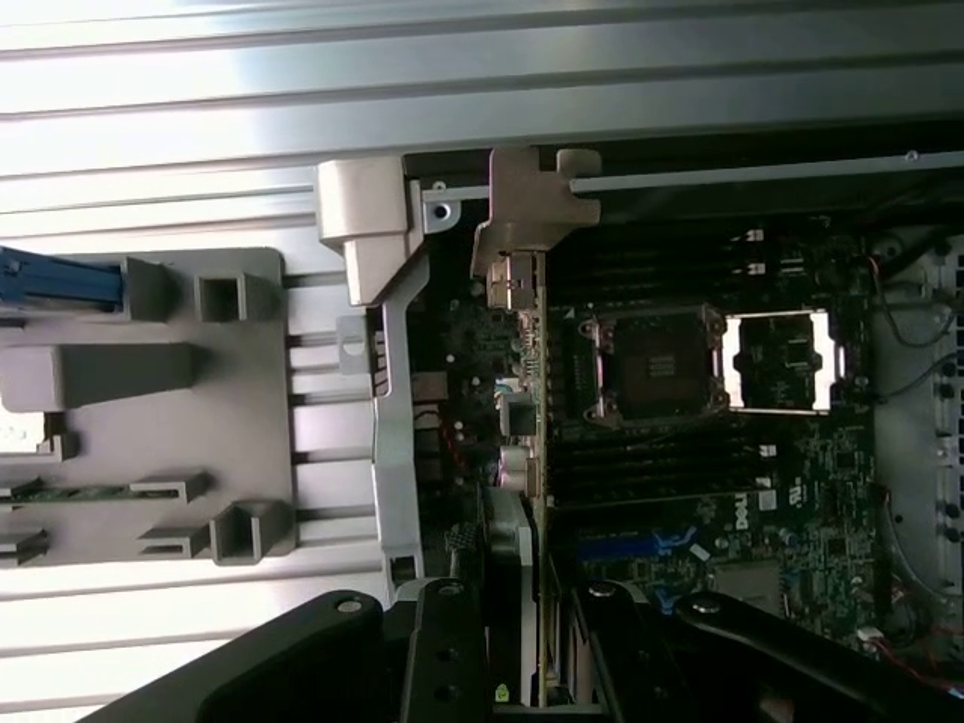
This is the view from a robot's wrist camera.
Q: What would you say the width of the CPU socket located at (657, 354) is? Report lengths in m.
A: 0.082m
